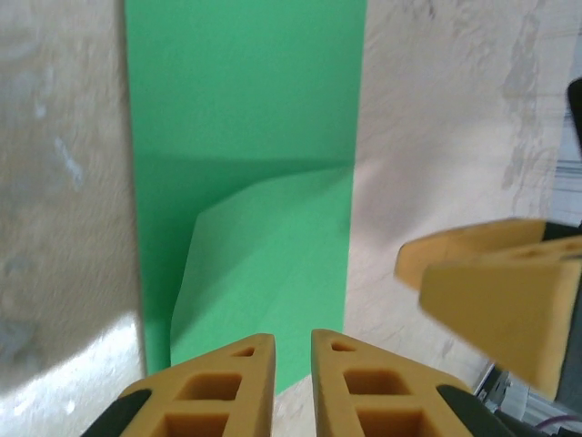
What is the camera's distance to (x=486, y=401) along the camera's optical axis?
39.9cm

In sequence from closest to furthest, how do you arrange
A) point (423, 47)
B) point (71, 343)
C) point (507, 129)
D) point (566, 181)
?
point (71, 343)
point (423, 47)
point (507, 129)
point (566, 181)

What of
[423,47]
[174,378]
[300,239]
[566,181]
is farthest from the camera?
[566,181]

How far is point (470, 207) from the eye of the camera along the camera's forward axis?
0.897ft

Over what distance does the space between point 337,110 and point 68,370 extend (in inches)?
4.96

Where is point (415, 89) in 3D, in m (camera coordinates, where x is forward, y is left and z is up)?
(0.183, -0.066, 0.066)

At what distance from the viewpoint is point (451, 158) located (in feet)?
0.760

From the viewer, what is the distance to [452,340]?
0.306m

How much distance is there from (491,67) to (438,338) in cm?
20.6

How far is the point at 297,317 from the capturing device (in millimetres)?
153

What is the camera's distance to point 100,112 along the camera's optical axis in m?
0.085

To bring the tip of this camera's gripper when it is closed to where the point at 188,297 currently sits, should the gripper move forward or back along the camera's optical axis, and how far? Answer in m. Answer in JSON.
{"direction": "forward", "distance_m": 0.019}

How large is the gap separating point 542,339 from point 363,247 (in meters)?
0.095

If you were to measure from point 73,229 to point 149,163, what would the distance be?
2.5cm

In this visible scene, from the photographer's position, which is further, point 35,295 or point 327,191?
point 327,191

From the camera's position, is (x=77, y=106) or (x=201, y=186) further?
(x=201, y=186)

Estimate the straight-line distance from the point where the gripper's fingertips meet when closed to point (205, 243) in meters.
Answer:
0.042

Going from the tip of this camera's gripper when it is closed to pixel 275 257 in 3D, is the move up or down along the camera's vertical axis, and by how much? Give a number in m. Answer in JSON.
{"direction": "up", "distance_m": 0.019}

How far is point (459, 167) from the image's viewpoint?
24.3 cm

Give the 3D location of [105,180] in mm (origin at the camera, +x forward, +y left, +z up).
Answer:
(89, 46, 9)

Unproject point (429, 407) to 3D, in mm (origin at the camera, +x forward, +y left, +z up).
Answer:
(57, -23, -31)

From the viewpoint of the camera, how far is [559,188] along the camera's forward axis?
20.27 inches

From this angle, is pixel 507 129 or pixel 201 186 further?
pixel 507 129

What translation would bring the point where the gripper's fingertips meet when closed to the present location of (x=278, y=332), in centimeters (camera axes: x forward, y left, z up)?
(5.2, 0.4, -1.4)

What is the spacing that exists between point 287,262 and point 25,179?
0.091 metres

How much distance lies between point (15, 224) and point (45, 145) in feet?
0.062

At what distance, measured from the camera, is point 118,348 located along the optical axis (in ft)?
0.329
